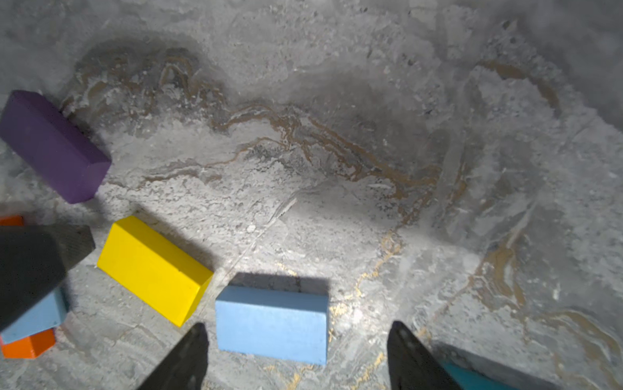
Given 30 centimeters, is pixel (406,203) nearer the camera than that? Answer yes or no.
yes
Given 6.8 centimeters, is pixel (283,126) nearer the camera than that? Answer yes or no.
no
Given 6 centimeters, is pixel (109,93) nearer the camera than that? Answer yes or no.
no
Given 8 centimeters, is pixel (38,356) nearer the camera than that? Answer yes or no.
no
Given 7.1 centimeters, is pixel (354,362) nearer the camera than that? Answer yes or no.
no
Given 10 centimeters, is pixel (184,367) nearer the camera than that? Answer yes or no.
yes
